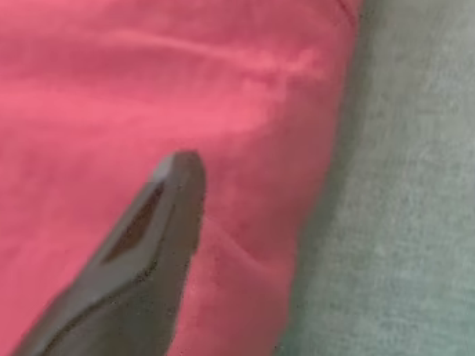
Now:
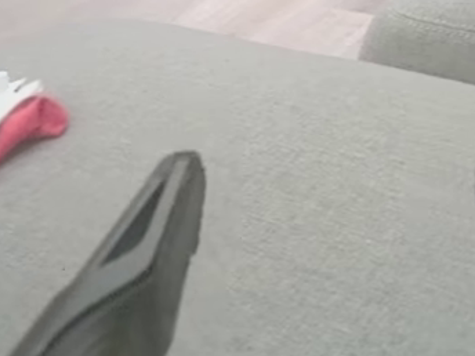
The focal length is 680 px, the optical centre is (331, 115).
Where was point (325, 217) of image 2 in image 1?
out of view
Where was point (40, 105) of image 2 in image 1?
out of view
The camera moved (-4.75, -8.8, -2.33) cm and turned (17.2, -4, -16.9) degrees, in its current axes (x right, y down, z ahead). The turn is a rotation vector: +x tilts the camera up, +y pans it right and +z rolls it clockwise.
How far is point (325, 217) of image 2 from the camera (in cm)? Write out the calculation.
In image 1: out of view, so can't triangulate
Depth by eye ≈ 32.4 cm
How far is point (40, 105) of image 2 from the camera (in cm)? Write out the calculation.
In image 1: out of view, so can't triangulate
Depth by eye ≈ 41.3 cm
